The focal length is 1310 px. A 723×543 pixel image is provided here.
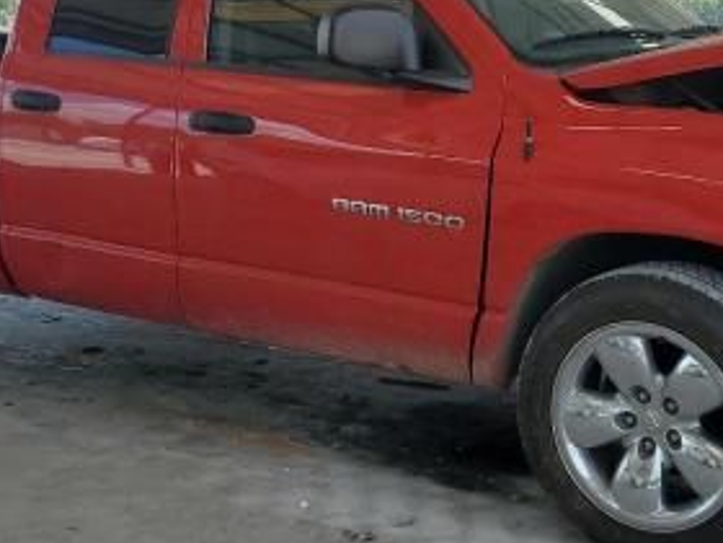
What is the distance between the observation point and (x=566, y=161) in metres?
3.51

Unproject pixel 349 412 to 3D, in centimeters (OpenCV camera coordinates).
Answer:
(-4, 53, 495)

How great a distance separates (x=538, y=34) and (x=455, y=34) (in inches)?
11.2

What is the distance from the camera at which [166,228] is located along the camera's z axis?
14.3 feet

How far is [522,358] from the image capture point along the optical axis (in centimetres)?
368

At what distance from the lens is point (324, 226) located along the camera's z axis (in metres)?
3.97

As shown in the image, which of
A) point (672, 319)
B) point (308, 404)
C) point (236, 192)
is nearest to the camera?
point (672, 319)

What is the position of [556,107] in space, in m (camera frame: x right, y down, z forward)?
(0.54, -0.45, 3.56)

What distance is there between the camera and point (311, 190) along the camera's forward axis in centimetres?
398

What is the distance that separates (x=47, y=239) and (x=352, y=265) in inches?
52.9

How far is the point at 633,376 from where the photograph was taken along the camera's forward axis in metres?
3.42

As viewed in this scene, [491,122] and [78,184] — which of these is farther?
[78,184]

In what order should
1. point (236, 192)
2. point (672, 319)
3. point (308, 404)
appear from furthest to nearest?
point (308, 404), point (236, 192), point (672, 319)

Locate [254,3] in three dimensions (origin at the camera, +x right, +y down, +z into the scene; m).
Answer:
(-0.34, -0.87, 4.26)

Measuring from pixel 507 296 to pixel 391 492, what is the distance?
2.73ft

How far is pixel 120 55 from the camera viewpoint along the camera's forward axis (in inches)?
177

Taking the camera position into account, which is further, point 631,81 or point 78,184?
point 78,184

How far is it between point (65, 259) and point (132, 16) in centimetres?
89

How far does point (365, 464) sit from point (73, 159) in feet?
4.74

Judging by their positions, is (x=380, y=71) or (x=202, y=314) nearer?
(x=380, y=71)

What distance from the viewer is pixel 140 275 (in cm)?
450

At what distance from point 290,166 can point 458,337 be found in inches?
29.6

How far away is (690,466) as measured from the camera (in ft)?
11.0
